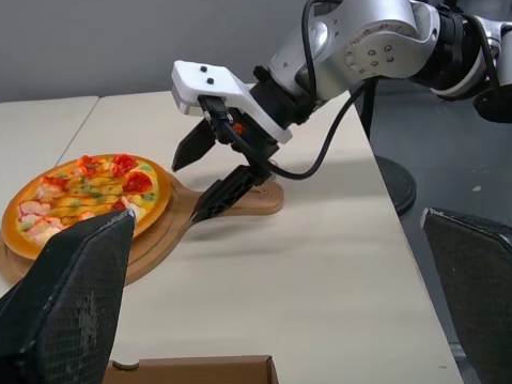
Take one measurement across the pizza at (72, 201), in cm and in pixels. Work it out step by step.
Physical size ≈ 16.2 cm
Opposite edges: (5, 215), (168, 181)
Size in pixels = sqrt((168 - 5)^2 + (215 - 181)^2) = 167 px
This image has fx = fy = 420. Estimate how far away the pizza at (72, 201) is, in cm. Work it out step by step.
Distance from the camera = focal length * physical size / size in pixels = 420 * 16.2 / 167 = 40.7 cm
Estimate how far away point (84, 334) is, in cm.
7.1
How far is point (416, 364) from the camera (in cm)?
28.7
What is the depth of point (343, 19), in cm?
32.0
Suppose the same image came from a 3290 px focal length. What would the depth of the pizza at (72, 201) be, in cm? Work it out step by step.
Distance from the camera = focal length * physical size / size in pixels = 3290 * 16.2 / 167 = 319.1 cm
